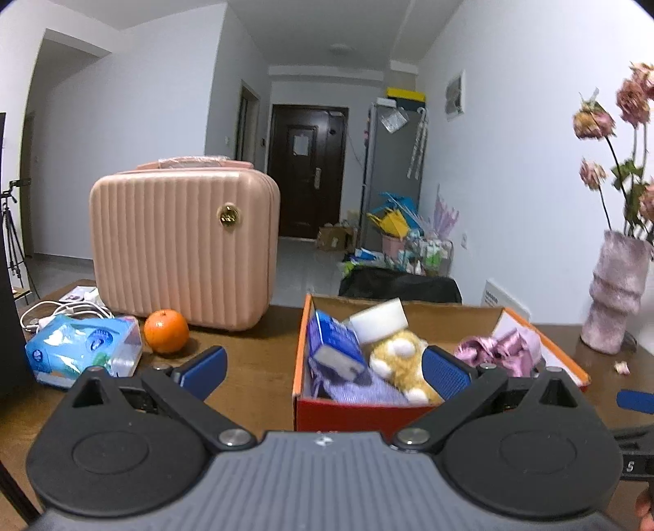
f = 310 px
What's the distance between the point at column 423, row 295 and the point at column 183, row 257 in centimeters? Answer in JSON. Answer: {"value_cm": 98.0}
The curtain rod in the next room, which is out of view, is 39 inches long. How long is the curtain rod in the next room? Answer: 39 inches
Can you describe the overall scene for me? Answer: A wooden table in a white-walled home holds a ribbed pink case, an orange fruit, a blue packet, an open box of assorted items and a vase of dried-looking flowers. Behind it are a tall grey cabinet or fridge and a dark door. Black gripper parts fill the bottom of the view.
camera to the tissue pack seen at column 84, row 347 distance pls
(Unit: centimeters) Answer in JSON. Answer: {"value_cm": 25.6}
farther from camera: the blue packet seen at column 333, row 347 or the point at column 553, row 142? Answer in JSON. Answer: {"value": "point at column 553, row 142"}
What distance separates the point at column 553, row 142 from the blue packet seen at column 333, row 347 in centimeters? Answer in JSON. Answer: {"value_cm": 119.1}
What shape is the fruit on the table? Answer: The fruit is round, like a slightly flattened ball.
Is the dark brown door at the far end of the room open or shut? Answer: It looks shut.
